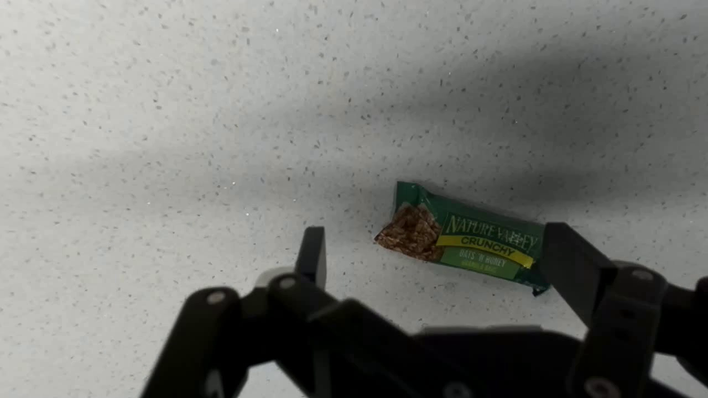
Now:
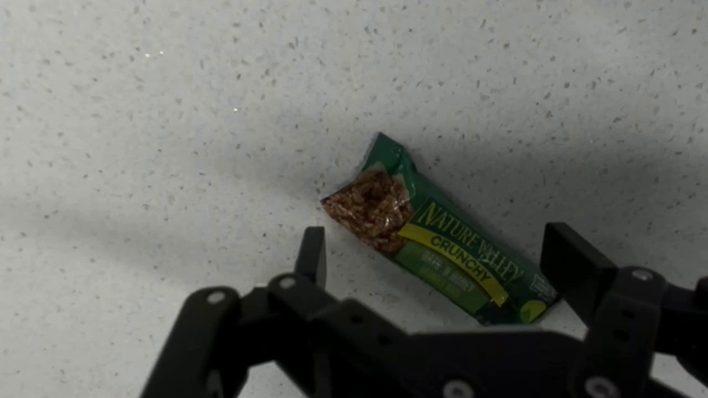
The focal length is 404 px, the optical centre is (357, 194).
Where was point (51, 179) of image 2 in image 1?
[192, 286]
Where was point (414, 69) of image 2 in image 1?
[405, 129]
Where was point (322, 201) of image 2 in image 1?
[375, 238]
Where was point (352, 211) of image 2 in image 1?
[398, 239]
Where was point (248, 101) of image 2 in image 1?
[301, 191]
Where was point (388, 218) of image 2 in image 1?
[425, 236]
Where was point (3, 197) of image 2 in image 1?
[166, 308]
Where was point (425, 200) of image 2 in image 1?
[446, 216]
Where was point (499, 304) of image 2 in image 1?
[528, 267]
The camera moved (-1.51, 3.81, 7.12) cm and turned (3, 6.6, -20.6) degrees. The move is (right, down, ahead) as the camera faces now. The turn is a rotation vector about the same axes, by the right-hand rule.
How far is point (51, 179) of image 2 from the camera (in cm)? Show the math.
In image 1: (192, 286)
Lens distortion: small
Corrected for the turn = (192, 286) rotated by (-3, -6.6, 20.6) degrees = (106, 237)
Parallax in y = 237 - 179 = 58 px
Pixels from centre = 237 - 194 = 43 px
Depth = (focal length * move down - pixels from centre * move ahead) / parallax = (404 * 3.81 - 43 * 7.12) / 58 = (1539.24 - 306.16) / 58 = 1233.08 / 58 = 21.3 cm
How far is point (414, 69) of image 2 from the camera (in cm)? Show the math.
In image 1: (405, 129)
Lens distortion: small
Corrected for the turn = (405, 129) rotated by (-3, -6.6, 20.6) degrees = (375, 163)
Parallax in y = 163 - 69 = 94 px
Pixels from centre = 163 - 194 = -31 px
Depth = (focal length * move down - pixels from centre * move ahead) / parallax = (404 * 3.81 - (-31) * 7.12) / 94 = (1539.24 - (-220.72)) / 94 = 1759.96 / 94 = 18.7 cm
